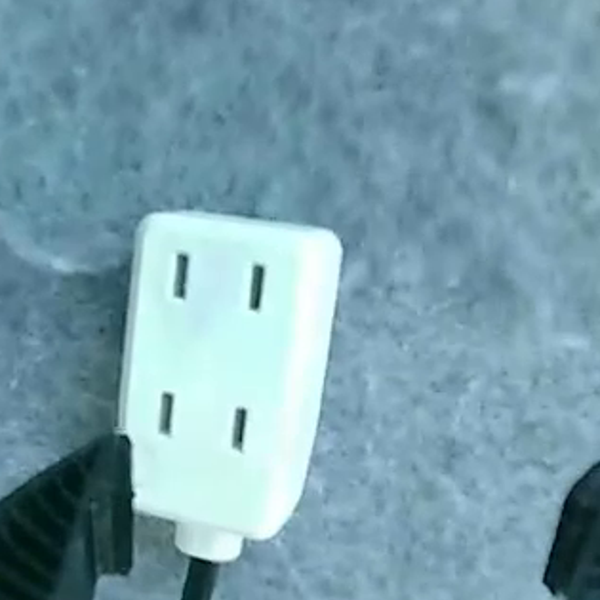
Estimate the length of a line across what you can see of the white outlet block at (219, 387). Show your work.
True size: about 3.2 cm
Edges: (122, 374), (320, 401)
Size in the image = sqrt((320 - 122)^2 + (401 - 374)^2) = 200 px
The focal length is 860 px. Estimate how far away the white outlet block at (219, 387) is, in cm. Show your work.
Depth = focal length * true size / size in the image = 860 * 3.2 / 200 = 13.8 cm
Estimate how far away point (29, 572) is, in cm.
9.9
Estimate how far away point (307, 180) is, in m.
0.143
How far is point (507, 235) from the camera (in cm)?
14.3
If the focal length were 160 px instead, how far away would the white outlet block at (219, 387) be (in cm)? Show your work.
Depth = focal length * true size / size in the image = 160 * 3.2 / 200 = 2.6 cm
